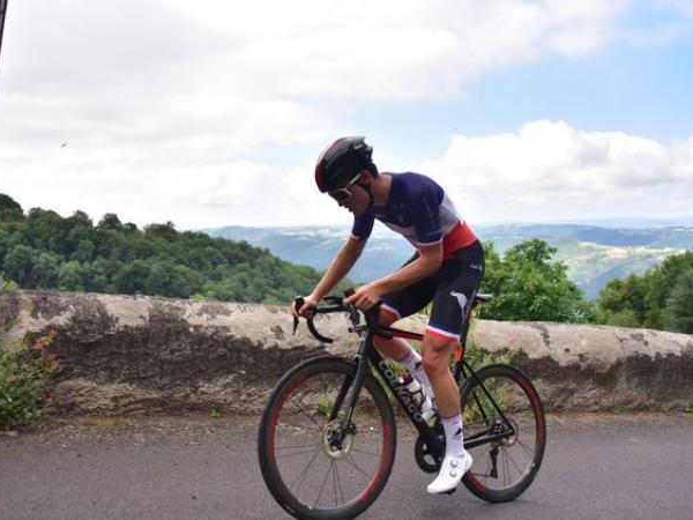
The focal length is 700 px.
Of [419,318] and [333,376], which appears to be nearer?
[333,376]

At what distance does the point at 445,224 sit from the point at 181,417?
88.1 inches

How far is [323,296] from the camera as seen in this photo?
358 centimetres

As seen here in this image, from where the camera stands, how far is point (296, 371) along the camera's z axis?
3.27 meters

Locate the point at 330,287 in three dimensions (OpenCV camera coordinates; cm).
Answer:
(-8, 14, 367)

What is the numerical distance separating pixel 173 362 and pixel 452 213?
2153mm

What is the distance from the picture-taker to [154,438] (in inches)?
167

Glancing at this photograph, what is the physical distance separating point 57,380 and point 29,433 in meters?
0.39

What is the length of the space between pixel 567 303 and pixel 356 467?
1447 cm

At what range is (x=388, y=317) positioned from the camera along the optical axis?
3.75m

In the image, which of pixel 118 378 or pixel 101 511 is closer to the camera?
pixel 101 511

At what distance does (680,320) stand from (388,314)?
117ft

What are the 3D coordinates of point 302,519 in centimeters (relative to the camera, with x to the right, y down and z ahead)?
(-21, 121, 324)

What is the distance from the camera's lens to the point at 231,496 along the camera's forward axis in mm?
3528

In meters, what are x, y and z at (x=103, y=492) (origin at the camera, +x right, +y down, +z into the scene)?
(-1.19, 1.14, 3.40)

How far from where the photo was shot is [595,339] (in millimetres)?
6041

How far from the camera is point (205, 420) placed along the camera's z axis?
4629mm

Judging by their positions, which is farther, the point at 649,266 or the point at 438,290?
the point at 649,266

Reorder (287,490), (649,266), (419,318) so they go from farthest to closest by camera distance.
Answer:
(649,266), (419,318), (287,490)

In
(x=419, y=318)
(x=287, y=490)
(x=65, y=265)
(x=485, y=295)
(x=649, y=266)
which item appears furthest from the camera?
(x=649, y=266)

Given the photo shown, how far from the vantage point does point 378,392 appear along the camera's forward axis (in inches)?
140

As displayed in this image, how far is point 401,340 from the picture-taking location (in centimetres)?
374

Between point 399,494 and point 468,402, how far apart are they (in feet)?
2.12
